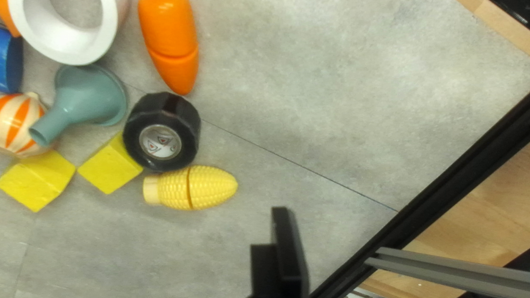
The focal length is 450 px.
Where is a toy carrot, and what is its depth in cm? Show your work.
Location: (174, 42)
Endpoints: (146, 44), (196, 34)
Span in pixels = √((196 - 146)² + (44 - 34)²) = 51 px
True span ≈ 3.3 cm
Distance from the camera = focal length × true span / span in pixels = 450 × 3.3 / 51 = 29.1 cm
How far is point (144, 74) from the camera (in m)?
0.329
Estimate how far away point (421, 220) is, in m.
0.401
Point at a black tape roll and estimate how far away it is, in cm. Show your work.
Location: (163, 123)
Endpoints: (127, 120), (198, 143)
Span in pixels = √((198 - 127)² + (143 - 120)²) = 75 px
True span ≈ 5.3 cm
Distance from the camera = focal length × true span / span in pixels = 450 × 5.3 / 75 = 31.8 cm
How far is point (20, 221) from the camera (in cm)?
43.8
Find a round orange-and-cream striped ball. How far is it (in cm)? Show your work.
Location: (8, 112)
Endpoints: (8, 94), (14, 155)
Span in pixels = √((14 - 8)² + (155 - 94)²) = 61 px
True span ≈ 4.2 cm
Distance from the camera = focal length × true span / span in pixels = 450 × 4.2 / 61 = 31.0 cm
